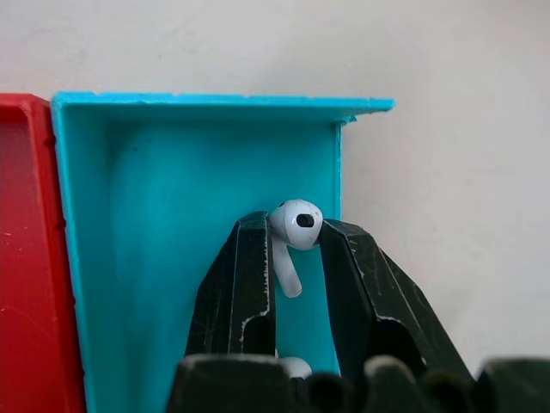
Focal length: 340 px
the teal tray located at (171, 215) camera range - 103mm.
pixel (155, 216) camera range - 101mm.
pixel (271, 81) camera range - 114mm.
pixel (259, 274) camera range - 68mm.
